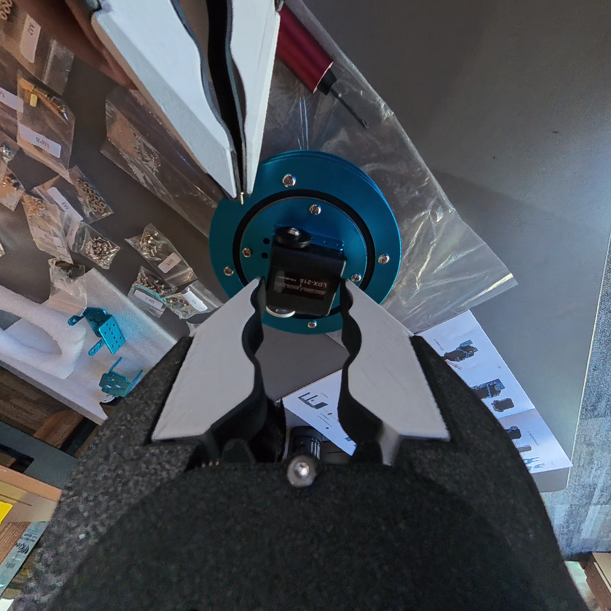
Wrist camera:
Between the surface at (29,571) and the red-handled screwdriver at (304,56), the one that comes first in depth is the red-handled screwdriver at (304,56).
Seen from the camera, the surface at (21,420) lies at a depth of 220 cm.
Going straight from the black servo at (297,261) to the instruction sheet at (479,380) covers 31 cm.
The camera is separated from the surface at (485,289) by 22 cm.
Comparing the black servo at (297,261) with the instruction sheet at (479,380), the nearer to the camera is the black servo.
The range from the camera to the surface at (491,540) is 4 cm.
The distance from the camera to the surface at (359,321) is 10 cm.
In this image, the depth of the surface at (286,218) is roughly 15 cm.
